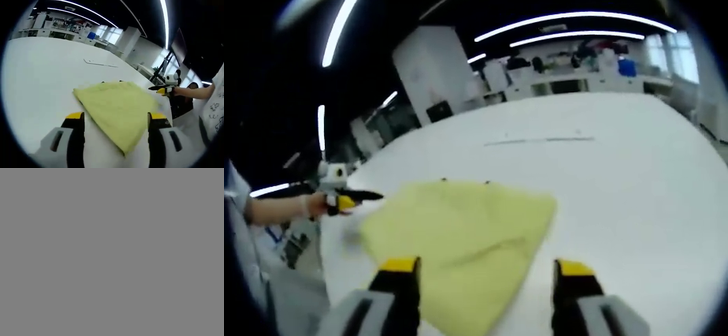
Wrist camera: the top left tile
How far away from the viewer does the spot at <92, 133> sit (inches)?
Answer: 4.5
Distance of the folded yellow-green cloth garment at pixel <117, 108> from the lens (inches)?
Answer: 8.3
Guess how far the spot at <129, 62> is from the lens. [inches]
Answer: 210.4
What's the depth to the spot at <89, 30> (inches)?
Answer: 74.3
For the spot at <88, 72> and the spot at <56, 78>, whose distance to the camera is larger?
Answer: spot at <88, 72>
